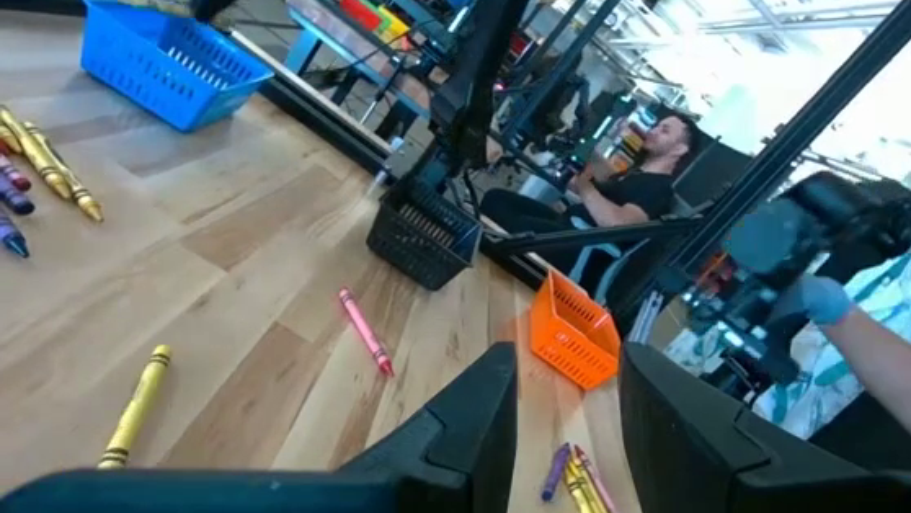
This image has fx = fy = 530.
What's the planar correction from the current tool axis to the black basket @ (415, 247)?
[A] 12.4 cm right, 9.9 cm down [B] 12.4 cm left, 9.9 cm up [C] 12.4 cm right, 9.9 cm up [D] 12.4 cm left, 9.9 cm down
D
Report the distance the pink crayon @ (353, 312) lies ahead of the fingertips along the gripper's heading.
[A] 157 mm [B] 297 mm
B
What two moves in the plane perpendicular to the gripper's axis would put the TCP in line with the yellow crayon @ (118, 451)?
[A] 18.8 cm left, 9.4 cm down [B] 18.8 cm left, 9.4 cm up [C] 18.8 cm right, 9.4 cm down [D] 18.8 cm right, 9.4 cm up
A
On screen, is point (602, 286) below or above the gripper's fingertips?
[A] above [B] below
A
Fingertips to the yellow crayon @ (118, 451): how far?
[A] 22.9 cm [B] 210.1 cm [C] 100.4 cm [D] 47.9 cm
A
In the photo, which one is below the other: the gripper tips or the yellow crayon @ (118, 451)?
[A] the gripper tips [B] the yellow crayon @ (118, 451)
B
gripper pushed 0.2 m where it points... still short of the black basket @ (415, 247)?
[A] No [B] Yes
B
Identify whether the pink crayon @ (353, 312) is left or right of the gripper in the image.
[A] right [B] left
B
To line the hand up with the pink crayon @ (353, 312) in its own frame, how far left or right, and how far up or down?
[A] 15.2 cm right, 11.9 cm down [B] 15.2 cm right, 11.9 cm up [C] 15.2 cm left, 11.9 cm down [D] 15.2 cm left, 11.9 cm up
C
